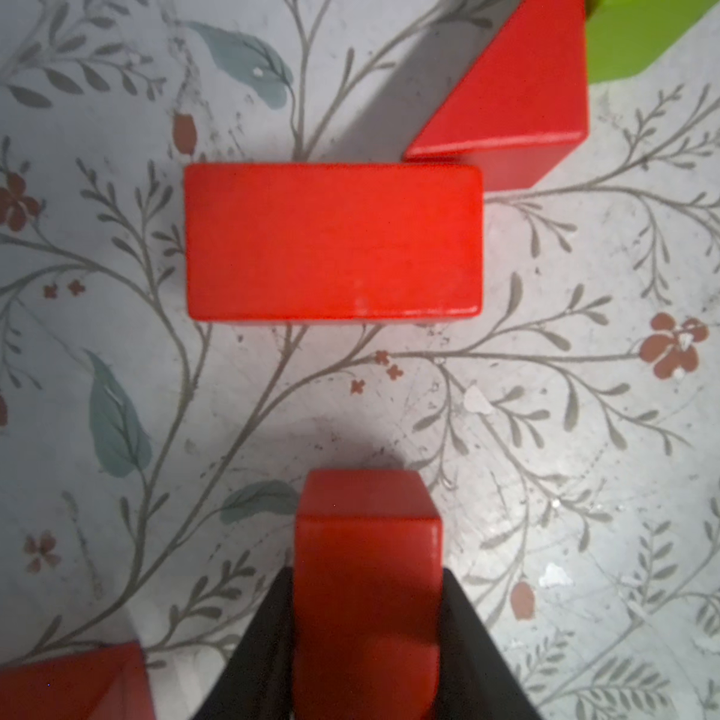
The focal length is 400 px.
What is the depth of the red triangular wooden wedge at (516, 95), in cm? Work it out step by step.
Actual span ≈ 2.6 cm
Edge pixels: (474, 63), (578, 144)
Span in the image = √((578 − 474)² + (144 − 63)²) = 132 px
Distance = focal length × actual span ÷ span in the image = 400 × 2.6 ÷ 132 = 7.9 cm
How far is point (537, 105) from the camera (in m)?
0.081
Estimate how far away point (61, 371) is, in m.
0.105
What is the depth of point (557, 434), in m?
0.111
